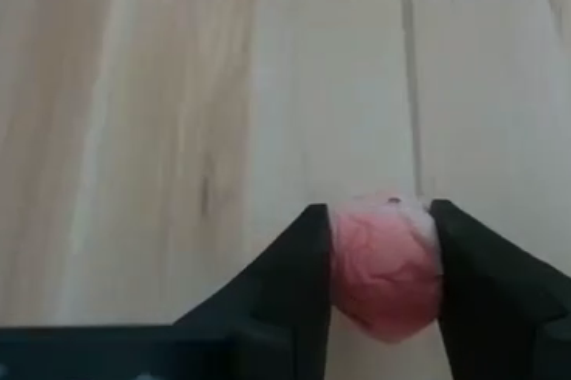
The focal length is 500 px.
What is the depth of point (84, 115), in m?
0.137
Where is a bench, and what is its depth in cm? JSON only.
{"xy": [140, 89], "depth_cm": 14.0}
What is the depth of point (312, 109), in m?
0.136
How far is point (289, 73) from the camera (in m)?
0.140
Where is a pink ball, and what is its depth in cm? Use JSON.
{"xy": [384, 264], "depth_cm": 9.0}
